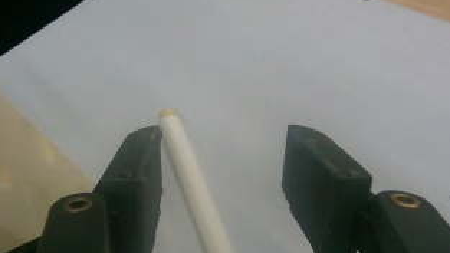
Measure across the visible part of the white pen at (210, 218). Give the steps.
Physical size ≈ 1.3 cm
Edge pixels: (195, 225), (219, 215)
Apparent size = √((219 - 195)² + (225 - 215)²) = 26 px
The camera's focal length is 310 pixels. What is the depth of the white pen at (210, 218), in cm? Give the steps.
Depth = focal length × physical size / apparent size = 310 × 1.3 / 26 = 15.5 cm
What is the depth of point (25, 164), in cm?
8.9
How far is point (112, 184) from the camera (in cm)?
7.3
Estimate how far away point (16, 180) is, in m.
0.079
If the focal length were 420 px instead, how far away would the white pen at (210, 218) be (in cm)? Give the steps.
Depth = focal length × physical size / apparent size = 420 × 1.3 / 26 = 21.0 cm
